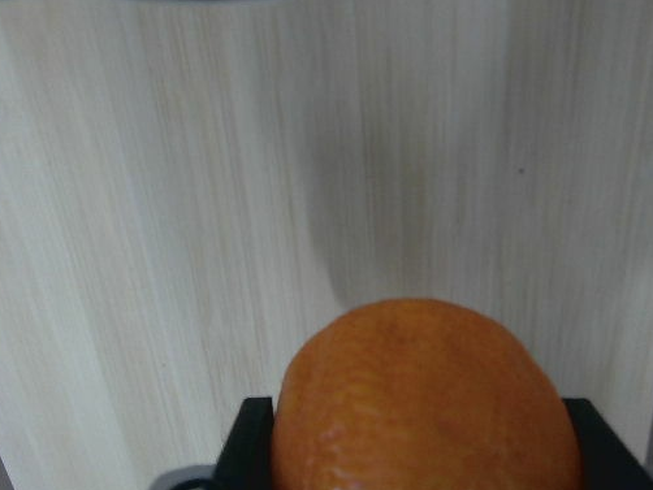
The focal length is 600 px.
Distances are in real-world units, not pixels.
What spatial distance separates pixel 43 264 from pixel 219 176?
0.069 meters

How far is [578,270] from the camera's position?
177mm

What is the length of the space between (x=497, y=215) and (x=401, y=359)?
0.071 meters

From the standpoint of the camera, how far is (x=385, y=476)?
3.97 inches

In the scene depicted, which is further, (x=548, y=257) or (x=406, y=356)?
(x=548, y=257)

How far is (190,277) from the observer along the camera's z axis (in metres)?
0.195

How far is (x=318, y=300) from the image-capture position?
193 millimetres

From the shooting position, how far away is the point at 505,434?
107 millimetres

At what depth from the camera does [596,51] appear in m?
0.149

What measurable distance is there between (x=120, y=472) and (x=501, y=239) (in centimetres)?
17.1

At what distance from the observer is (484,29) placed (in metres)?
0.150

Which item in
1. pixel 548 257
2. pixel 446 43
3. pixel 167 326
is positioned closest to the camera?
pixel 446 43

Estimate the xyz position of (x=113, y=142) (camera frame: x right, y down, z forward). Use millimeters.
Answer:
(-62, -30, 178)

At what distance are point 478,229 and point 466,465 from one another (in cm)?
8.7

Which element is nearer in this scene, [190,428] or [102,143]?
[102,143]

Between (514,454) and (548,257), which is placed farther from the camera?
(548,257)

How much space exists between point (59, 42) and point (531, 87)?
5.05 inches

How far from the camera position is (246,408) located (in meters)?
0.136

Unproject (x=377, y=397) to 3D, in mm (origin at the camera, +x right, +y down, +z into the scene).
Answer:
(10, 28, 112)

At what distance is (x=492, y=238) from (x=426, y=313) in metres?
0.055

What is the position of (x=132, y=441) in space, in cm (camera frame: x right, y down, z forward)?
(-7.2, 7.3, 23.1)

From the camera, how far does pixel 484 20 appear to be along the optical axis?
0.491 ft

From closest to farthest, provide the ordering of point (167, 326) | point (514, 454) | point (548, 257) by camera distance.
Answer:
point (514, 454)
point (548, 257)
point (167, 326)
